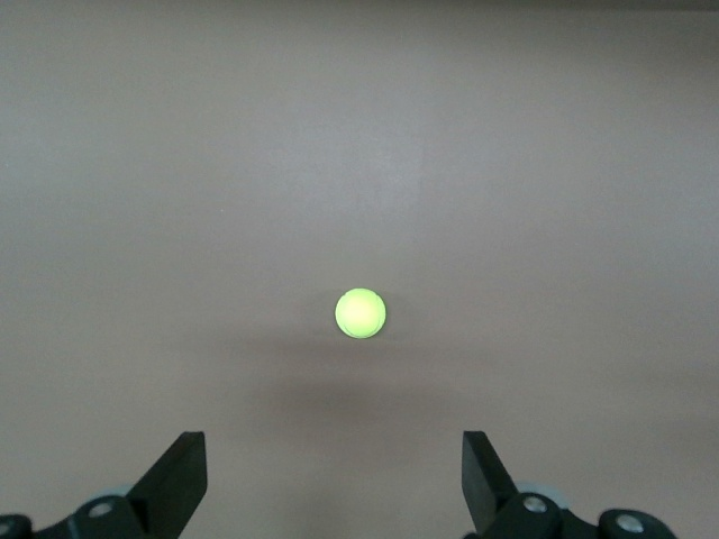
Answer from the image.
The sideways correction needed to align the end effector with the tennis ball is 0.7 cm to the right.
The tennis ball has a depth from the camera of 55.7 cm.
